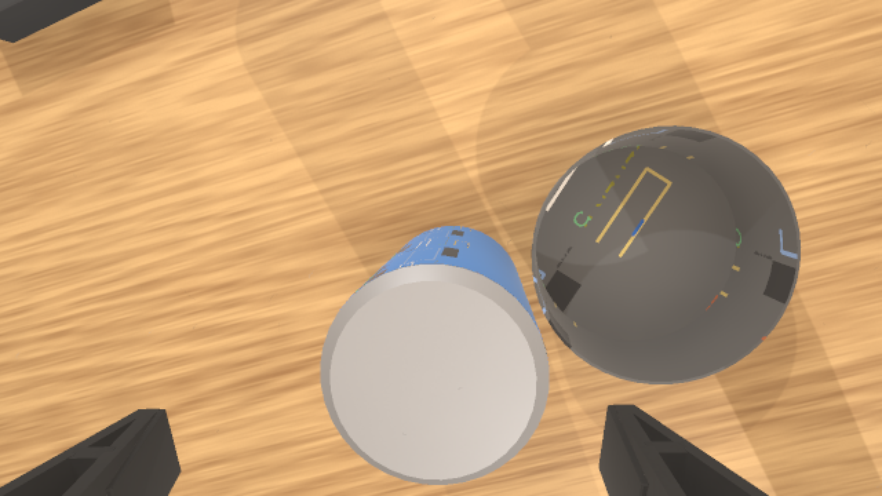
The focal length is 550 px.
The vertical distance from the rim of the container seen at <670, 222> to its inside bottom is 4.2 cm.
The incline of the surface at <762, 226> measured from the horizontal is 84 deg.
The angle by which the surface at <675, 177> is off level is 0 deg.
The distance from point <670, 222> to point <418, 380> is 16.4 cm.
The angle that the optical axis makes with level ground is 81 deg.
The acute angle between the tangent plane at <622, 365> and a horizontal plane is 84 deg.
